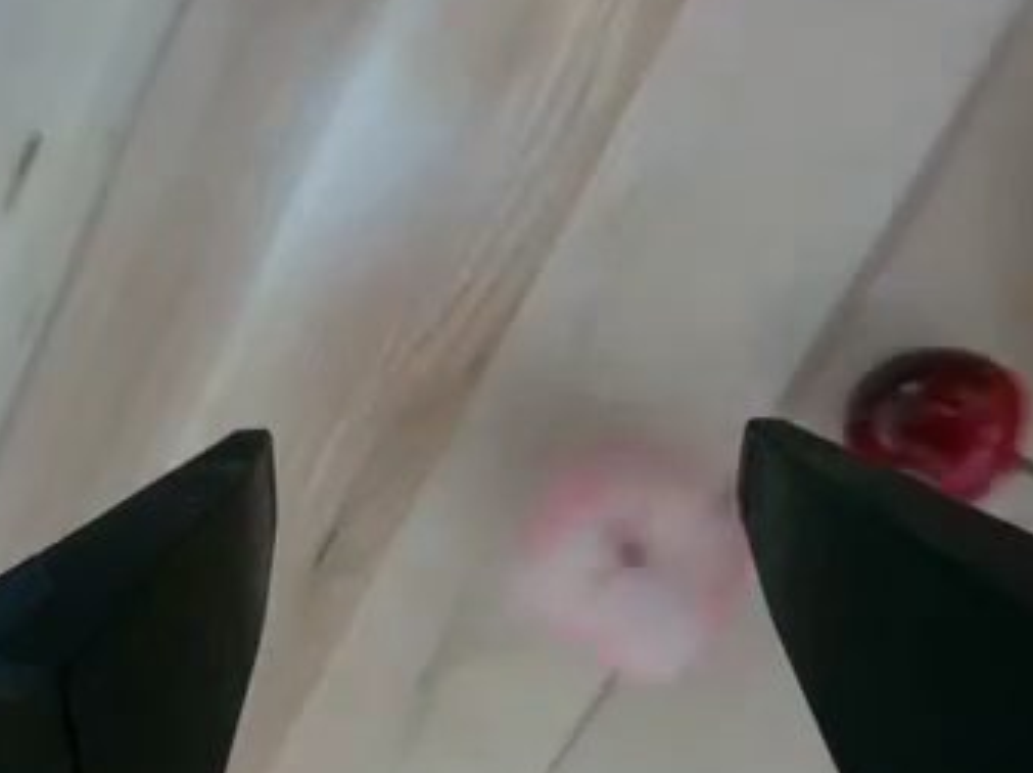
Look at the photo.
1. Would a 0.08 m slot accommodate the small round pink toy fruit seen at (636, 556) widthwise? Write 1 for yes and 0 for no.
1
